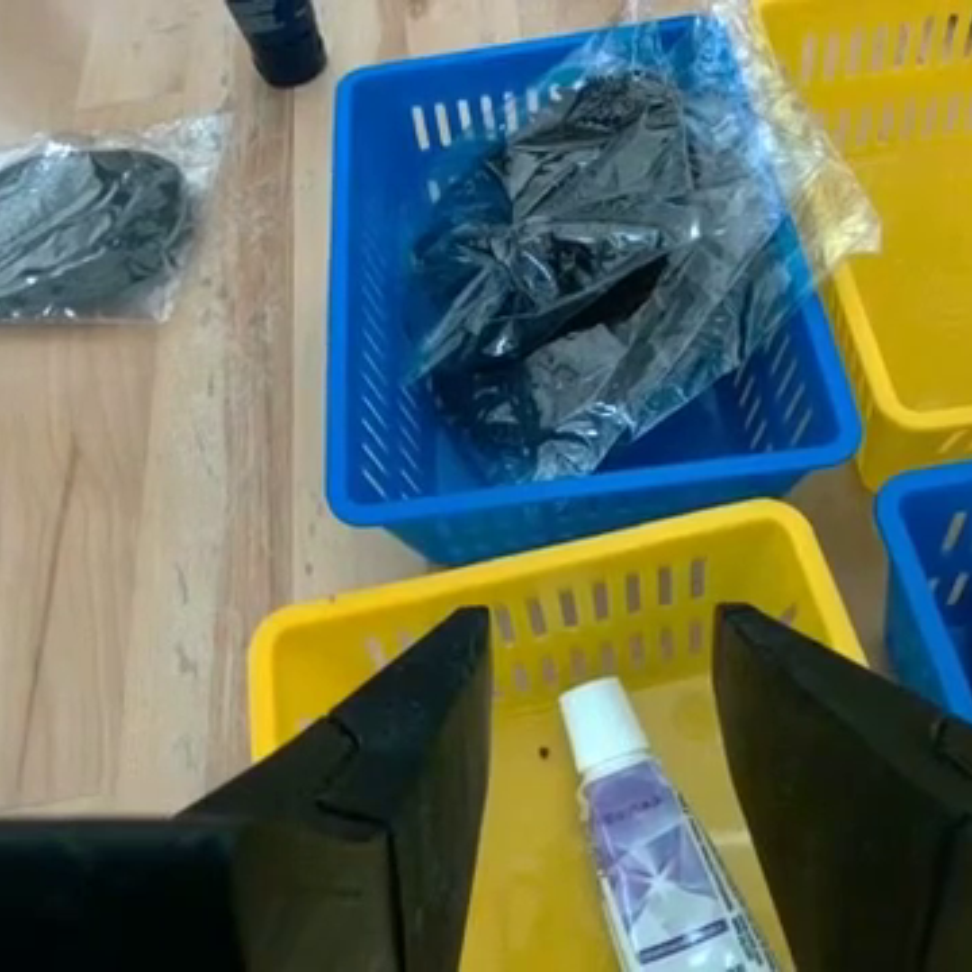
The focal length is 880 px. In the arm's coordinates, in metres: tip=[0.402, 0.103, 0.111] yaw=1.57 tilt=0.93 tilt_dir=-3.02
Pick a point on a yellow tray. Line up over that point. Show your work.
Yellow tray: at (603, 603)
Where the gripper would land: (630, 794)
Gap right in the picture ~ -0.002 m
Gap up in the picture ~ 0.035 m
Picture right, in the arm's axes = (cos(yaw), sin(yaw)) = (cos(1.57), sin(1.57)) = (0.001, 1.000)
Picture up, in the arm's axes = (-sin(yaw), cos(yaw)) = (-1.000, 0.001)
Move = gap right * picture right + gap up * picture up = -0.002 * (0.001, 1.000) + 0.035 * (-1.000, 0.001) = (-0.035, -0.002) m
New position = tip + move = (0.402, 0.103) + (-0.035, -0.002) = (0.367, 0.101) m
Distance to move = sqrt((-0.035)**2 + (-0.002)**2) = 0.035 m
Lined up before moving (within 0.02 m)? 0.035 >= 0.02, so no
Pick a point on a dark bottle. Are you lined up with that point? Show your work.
Dark bottle: at (284, 49)
Where the gripper would land: (630, 794)
Gap right in the picture ~ -0.113 m
Gap up in the picture ~ 0.279 m
Picture right, in the arm's axes = (cos(yaw), sin(yaw)) = (cos(1.57), sin(1.57)) = (0.001, 1.000)
Picture up, in the arm's axes = (-sin(yaw), cos(yaw)) = (-1.000, 0.001)
Move = gap right * picture right + gap up * picture up = -0.113 * (0.001, 1.000) + 0.279 * (-1.000, 0.001) = (-0.279, -0.113) m
New position = tip + move = (0.402, 0.103) + (-0.279, -0.113) = (0.123, -0.010) m
Distance to move = sqrt((-0.279)**2 + (-0.113)**2) = 0.301 m
Lined up (within 0.02 m)? 0.301 >= 0.02, so no
